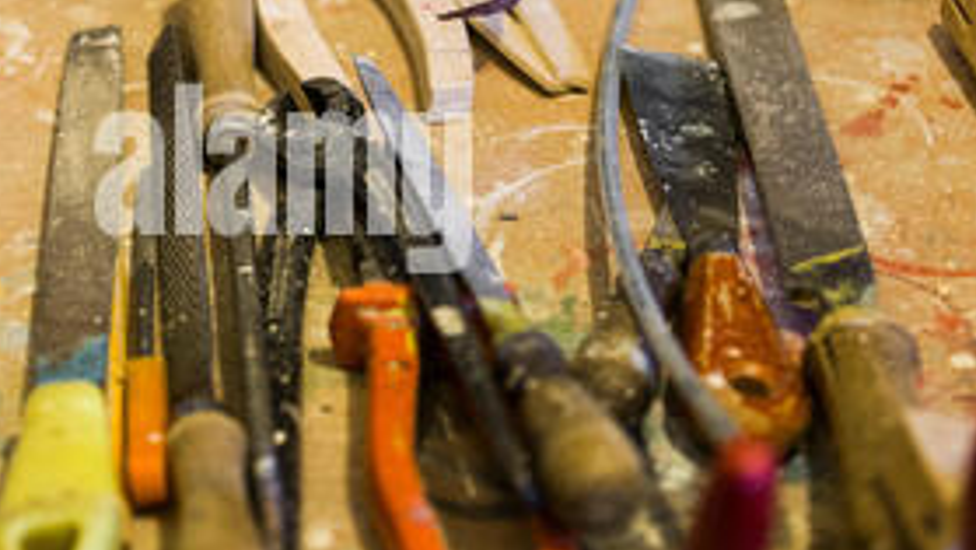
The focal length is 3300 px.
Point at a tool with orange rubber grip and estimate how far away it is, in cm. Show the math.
Pixel: (711, 243)
Edges: (662, 54), (778, 450)
Apparent size = sqrt((778 - 662)**2 + (450 - 54)**2) = 413 px
Real size ~ 15.3 cm
Depth = focal length * real size / apparent size = 3300 * 15.3 / 413 = 122.3 cm
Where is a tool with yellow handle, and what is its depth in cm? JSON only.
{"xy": [64, 380], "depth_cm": 117.7}
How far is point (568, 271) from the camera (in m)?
1.269
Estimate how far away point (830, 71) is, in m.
1.391
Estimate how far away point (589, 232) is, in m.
1.289
